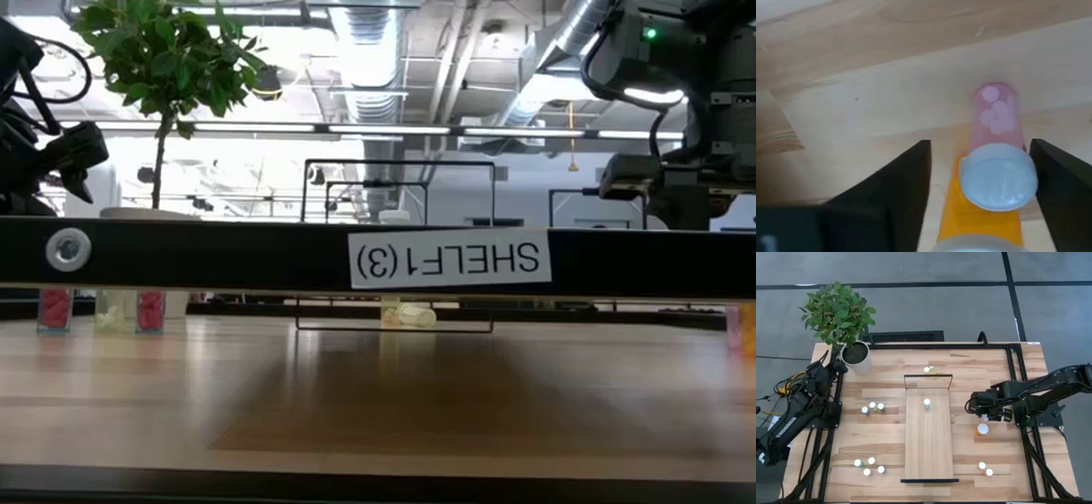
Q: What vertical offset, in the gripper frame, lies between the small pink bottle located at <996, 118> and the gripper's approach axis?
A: Seen from the wrist camera, the small pink bottle located at <996, 118> sits off the gripper axis vertically, at 0.9cm up.
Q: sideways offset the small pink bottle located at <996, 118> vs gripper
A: With respect to the gripper tips, the lateral displacement of the small pink bottle located at <996, 118> is 0.7cm to the right.
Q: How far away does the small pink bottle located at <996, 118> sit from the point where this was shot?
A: The small pink bottle located at <996, 118> lies at roughly 11.6cm from the camera.
